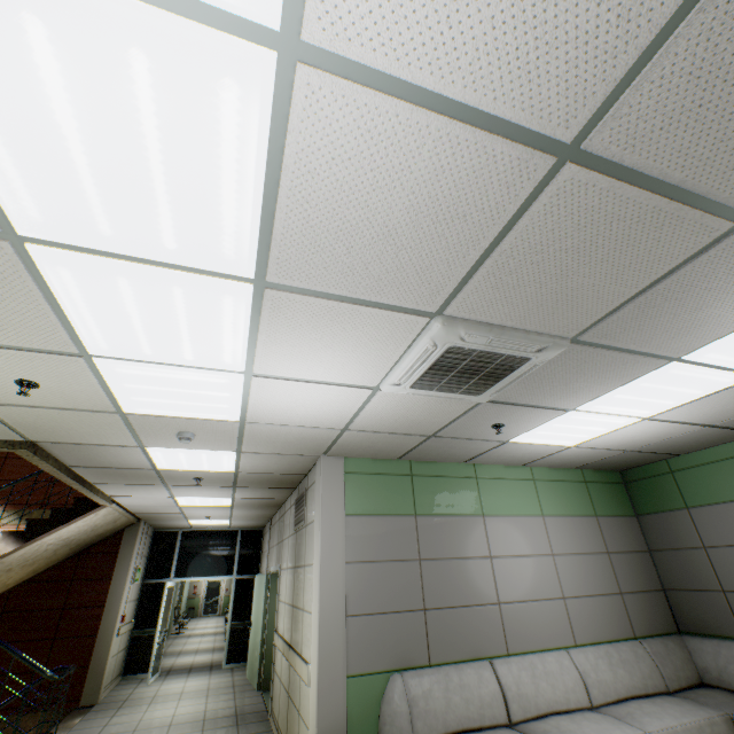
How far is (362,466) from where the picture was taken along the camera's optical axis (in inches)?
186

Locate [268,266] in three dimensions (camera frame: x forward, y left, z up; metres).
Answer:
(1.75, 0.47, 0.48)

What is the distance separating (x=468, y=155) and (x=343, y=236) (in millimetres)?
582

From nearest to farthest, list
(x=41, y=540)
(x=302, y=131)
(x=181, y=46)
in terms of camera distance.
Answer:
(x=181, y=46) < (x=302, y=131) < (x=41, y=540)

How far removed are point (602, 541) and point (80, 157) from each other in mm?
6844

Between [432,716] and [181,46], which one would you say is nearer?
[181,46]

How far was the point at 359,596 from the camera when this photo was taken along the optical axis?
400 centimetres

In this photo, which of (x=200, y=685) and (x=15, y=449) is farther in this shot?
(x=200, y=685)

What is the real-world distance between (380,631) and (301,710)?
1336 millimetres

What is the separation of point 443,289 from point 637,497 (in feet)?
19.7

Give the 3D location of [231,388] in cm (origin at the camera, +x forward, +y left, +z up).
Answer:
(285, 105, -16)

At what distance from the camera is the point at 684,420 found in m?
3.95

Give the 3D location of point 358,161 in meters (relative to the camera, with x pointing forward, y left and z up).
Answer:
(1.31, 0.03, 0.74)

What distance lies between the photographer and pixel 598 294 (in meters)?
2.02

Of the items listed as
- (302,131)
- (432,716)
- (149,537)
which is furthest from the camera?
(149,537)

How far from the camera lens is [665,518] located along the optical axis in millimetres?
5391

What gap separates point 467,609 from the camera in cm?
430

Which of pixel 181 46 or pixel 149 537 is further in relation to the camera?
pixel 149 537

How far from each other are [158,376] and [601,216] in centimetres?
281

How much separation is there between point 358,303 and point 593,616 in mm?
5404

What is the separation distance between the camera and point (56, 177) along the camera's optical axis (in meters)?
1.32

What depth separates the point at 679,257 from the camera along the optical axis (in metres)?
1.80

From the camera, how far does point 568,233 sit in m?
1.64
